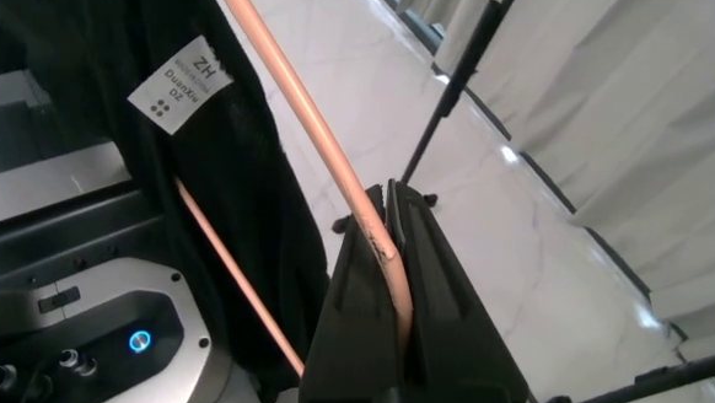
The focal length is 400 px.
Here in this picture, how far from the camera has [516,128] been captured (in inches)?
66.10

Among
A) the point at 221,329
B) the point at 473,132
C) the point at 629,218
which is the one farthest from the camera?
the point at 473,132

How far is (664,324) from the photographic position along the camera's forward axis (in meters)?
1.342

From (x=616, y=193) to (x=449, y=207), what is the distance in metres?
0.581

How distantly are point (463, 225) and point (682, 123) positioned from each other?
0.720 m

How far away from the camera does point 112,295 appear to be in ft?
0.994

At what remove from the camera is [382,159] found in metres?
1.503

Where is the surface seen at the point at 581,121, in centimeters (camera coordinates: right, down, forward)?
(83.8, -30.1, 149.1)

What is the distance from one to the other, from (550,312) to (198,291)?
49.78 inches

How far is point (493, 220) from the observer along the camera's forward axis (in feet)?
4.796

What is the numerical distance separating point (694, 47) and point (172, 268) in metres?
1.494

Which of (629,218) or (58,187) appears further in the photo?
(629,218)

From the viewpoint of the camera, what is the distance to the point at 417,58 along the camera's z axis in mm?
1943

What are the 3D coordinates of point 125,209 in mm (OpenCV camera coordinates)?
(-206, 7, 349)

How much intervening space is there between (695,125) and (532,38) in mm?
644

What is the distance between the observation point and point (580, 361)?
1209mm

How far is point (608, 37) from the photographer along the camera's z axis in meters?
1.327

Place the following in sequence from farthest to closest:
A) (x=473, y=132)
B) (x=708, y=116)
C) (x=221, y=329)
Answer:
(x=473, y=132), (x=708, y=116), (x=221, y=329)

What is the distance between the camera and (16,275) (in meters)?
0.313

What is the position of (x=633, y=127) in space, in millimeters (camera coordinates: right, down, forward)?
(933, -252, 1346)

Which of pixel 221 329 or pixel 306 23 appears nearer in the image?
pixel 221 329

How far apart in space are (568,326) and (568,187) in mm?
566

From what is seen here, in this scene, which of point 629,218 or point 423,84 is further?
point 423,84
